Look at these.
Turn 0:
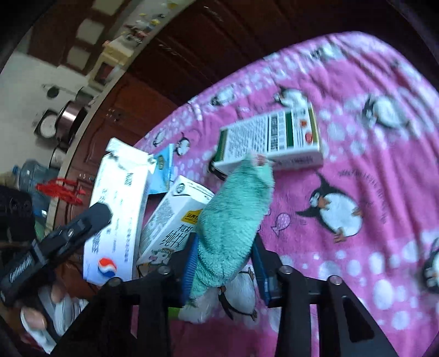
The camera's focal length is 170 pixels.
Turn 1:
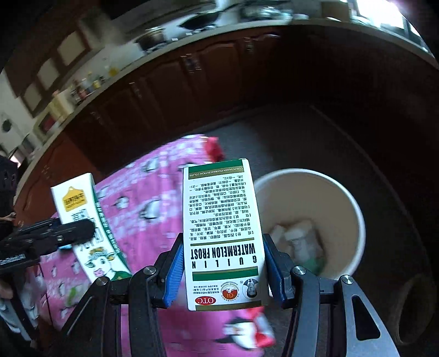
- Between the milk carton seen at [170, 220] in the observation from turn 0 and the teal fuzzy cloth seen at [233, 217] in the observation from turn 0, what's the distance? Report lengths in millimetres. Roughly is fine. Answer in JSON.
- {"value_mm": 77}
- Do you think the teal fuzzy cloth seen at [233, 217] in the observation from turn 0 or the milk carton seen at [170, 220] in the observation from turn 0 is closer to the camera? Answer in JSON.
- {"value": "teal fuzzy cloth"}
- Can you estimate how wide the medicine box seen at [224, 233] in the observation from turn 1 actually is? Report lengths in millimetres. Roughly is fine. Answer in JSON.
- {"value_mm": 50}
